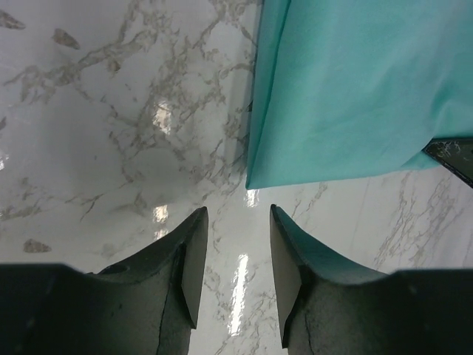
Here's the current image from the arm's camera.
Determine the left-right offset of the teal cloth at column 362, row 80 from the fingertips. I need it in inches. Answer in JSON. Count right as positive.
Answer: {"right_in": 3.0}
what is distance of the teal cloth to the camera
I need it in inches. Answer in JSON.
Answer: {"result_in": 6.8}
